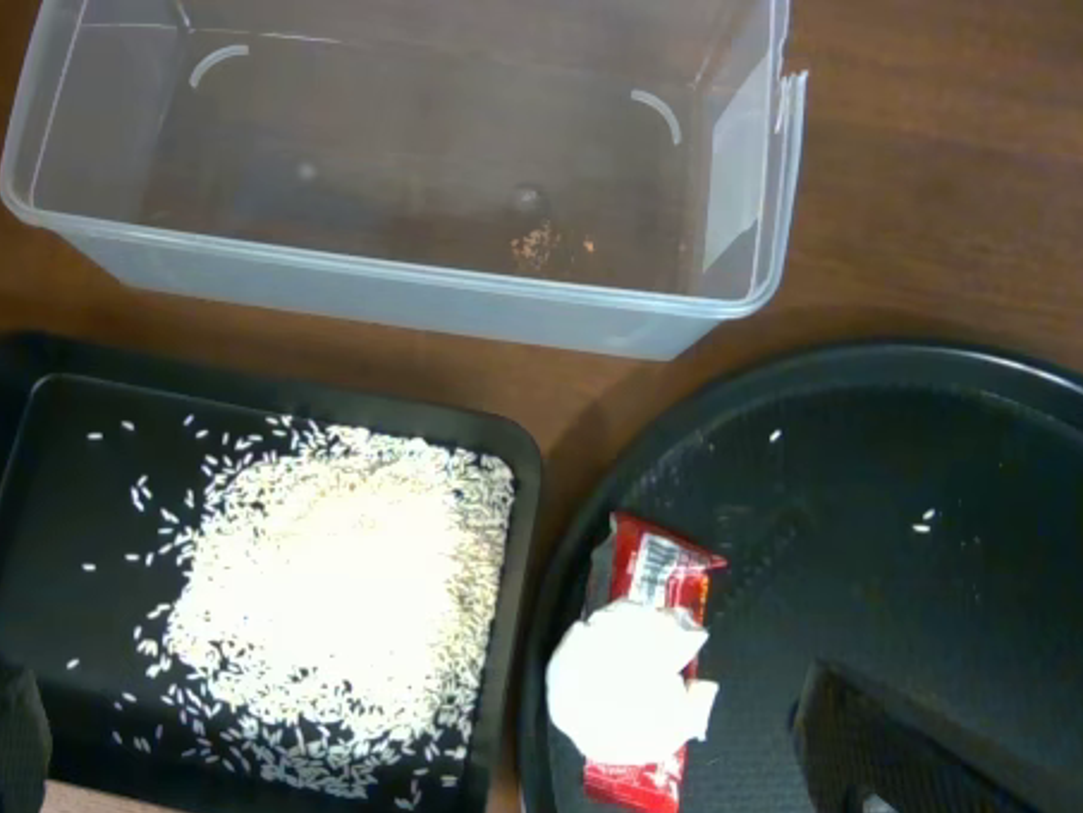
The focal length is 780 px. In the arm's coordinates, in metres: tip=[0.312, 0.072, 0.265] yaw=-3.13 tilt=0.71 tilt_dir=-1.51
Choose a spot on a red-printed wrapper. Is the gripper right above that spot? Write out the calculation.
Red-printed wrapper: pixel (651, 570)
Going straight down, the gripper lands at: (449, 652)
Error right in the image ≈ 0.085 m
Error up in the image ≈ 0.035 m
Image right, in the arm's axes = (cos(yaw), sin(yaw)) = (cos(-3.13), sin(-3.13)) = (-1.000, -0.012)
Image up, in the arm's axes = (-sin(yaw), cos(yaw)) = (0.012, -1.000)
Move = error right × image right + error up × image up = 0.085 × (-1.000, -0.012) + 0.035 × (0.012, -1.000) = (-0.085, -0.036) m
New position = tip + move = (0.312, 0.072) + (-0.085, -0.036) = (0.227, 0.036) m
Distance to move = √((-0.085)² + (-0.036)²) = 0.092 m
Lined up (within 0.02 m)? 0.092 ≥ 0.02, so no
